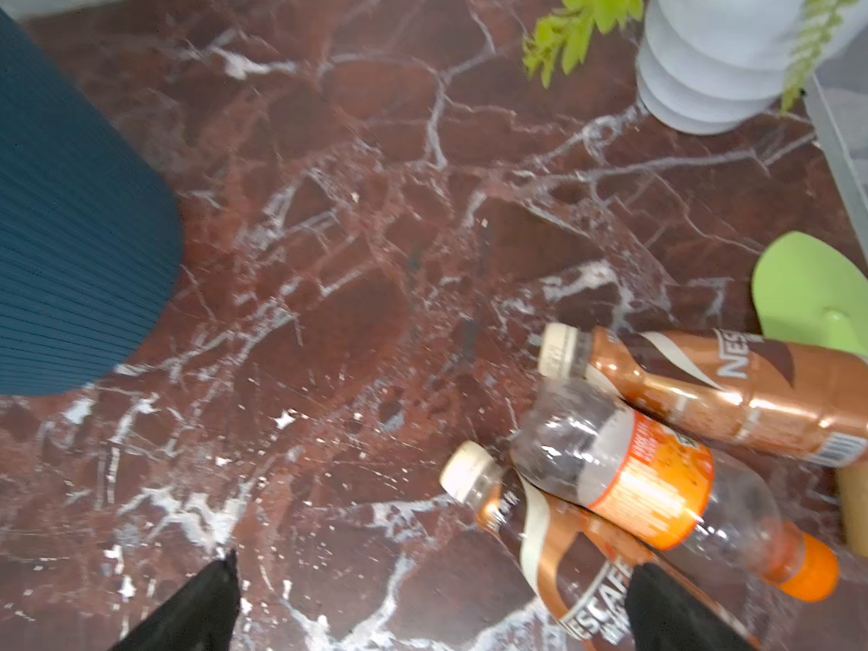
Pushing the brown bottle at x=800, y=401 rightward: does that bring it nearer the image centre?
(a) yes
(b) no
b
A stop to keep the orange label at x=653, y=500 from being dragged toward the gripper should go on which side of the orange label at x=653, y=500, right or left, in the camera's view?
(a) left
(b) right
a
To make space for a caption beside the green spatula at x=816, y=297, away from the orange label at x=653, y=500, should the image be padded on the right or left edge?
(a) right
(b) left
a
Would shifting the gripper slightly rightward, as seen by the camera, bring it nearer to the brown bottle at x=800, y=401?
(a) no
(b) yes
b
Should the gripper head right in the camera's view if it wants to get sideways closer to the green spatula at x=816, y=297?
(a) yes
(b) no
a
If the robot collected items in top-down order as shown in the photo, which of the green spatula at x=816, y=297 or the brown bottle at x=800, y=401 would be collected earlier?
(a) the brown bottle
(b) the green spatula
b
